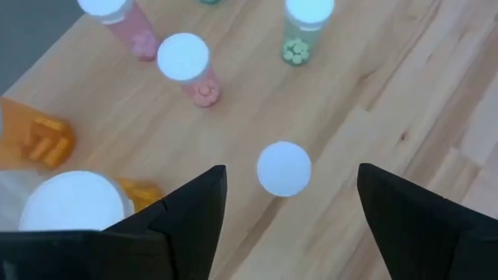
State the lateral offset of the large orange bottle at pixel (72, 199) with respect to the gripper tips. 9.5 centimetres to the left.
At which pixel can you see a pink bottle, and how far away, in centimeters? (284, 168), 13.1 centimetres
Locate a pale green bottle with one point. (308, 3)
